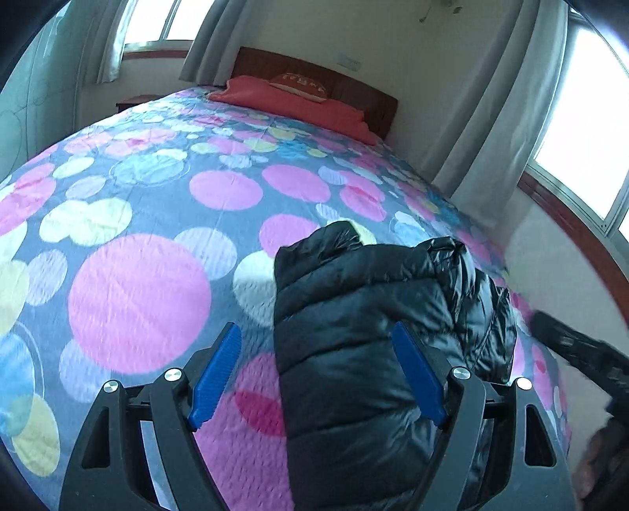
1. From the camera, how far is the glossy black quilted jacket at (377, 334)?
Its depth is about 0.156 m.
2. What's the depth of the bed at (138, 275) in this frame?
I'd estimate 0.204 m.
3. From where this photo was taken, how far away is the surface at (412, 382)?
Its depth is about 0.083 m.
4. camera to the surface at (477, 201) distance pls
That's 0.675 m.
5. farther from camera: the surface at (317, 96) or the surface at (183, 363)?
The surface at (317, 96) is the farther one.
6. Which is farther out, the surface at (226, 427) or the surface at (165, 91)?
The surface at (165, 91), by depth.
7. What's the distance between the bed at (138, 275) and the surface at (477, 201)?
Looks like 0.905 m.
